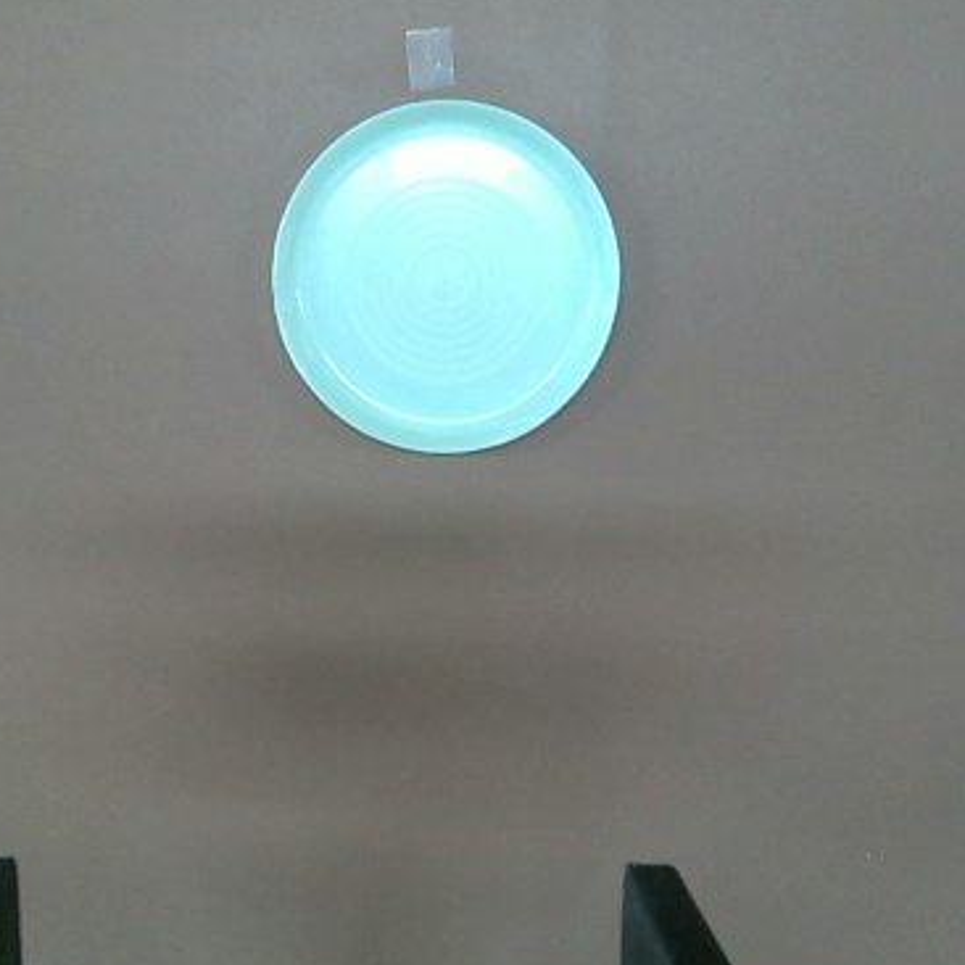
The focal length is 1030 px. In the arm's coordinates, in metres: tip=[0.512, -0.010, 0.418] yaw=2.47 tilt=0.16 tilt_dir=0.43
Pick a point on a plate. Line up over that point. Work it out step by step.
Plate: pixel (446, 251)
Where the gripper would land: (424, 436)
Error right in the image ≈ 0.013 m
Error up in the image ≈ 0.100 m
Image right, in the arm's axes = (cos(yaw), sin(yaw)) = (cos(2.47), sin(2.47)) = (-0.783, 0.622)
Image up, in the arm's axes = (-sin(yaw), cos(yaw)) = (-0.622, -0.783)
Move = error right · image right + error up · image up = 0.013 · (-0.783, 0.622) + 0.100 · (-0.622, -0.783) = (-0.072, -0.070) m
Target = tip + move = (0.512, -0.010) + (-0.072, -0.070) = (0.440, -0.080) m
Length of the move = √((-0.072)² + (-0.070)²) = 0.100 m
Lined up to begin with (within 0.02 m)? 0.100 ≥ 0.02, so no
